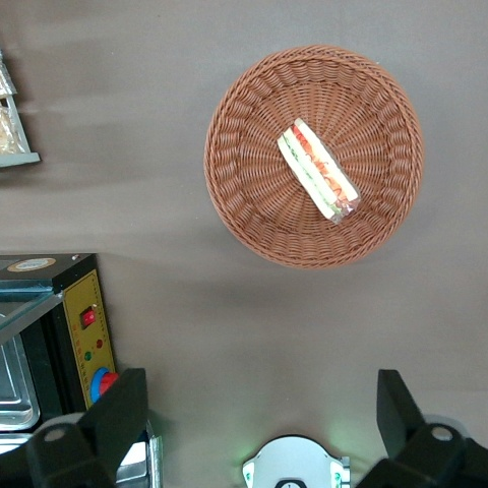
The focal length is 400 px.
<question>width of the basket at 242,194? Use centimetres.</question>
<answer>29.4</answer>
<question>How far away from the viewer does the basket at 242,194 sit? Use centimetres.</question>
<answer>58.1</answer>
